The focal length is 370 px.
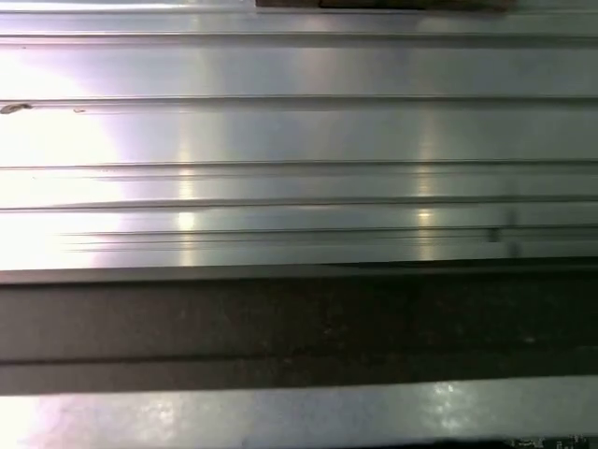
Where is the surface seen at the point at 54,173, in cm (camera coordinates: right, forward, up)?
(-15.5, 23.1, 3.5)

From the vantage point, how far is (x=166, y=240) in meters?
0.25

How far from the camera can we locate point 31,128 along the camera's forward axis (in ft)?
0.74

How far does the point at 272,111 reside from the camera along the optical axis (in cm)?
22.9

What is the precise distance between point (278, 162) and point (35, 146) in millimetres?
151

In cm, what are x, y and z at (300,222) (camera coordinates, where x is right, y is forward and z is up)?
(0.1, 24.9, 0.5)

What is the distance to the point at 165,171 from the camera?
0.23 m

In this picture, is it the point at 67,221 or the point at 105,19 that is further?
the point at 67,221

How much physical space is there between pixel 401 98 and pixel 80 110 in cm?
19.8

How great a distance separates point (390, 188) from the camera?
0.804ft

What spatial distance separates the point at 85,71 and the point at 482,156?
0.26m

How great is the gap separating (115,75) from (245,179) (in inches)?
3.93

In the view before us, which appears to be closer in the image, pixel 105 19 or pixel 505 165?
pixel 105 19

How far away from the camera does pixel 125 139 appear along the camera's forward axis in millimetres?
229

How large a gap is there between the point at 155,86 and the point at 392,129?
14.9cm

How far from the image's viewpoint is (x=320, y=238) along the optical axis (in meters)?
0.25

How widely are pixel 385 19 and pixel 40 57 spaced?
0.21m

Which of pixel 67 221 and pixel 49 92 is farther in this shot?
pixel 67 221

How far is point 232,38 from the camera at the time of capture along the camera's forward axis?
22.4cm

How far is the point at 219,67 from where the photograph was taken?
0.23 m

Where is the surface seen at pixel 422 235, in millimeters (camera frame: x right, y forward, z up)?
(85, 253, -4)
